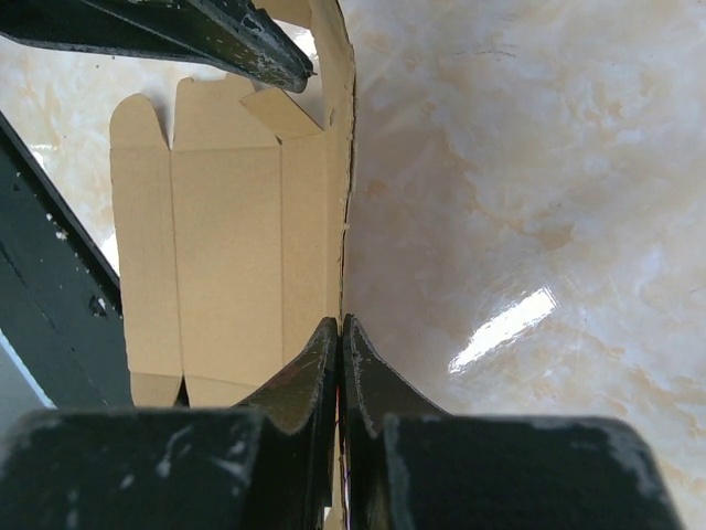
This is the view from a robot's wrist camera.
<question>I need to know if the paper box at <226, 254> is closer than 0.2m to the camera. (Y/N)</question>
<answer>N</answer>
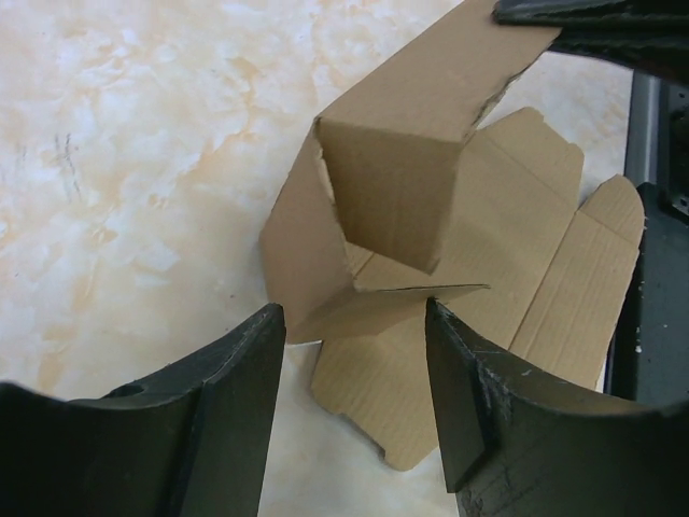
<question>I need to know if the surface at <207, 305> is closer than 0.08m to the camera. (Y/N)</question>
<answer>N</answer>
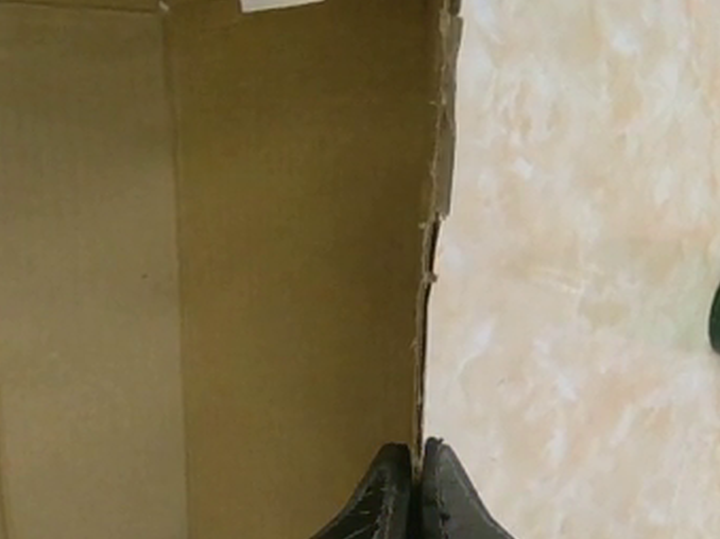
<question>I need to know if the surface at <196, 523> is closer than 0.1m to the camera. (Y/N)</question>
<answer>N</answer>
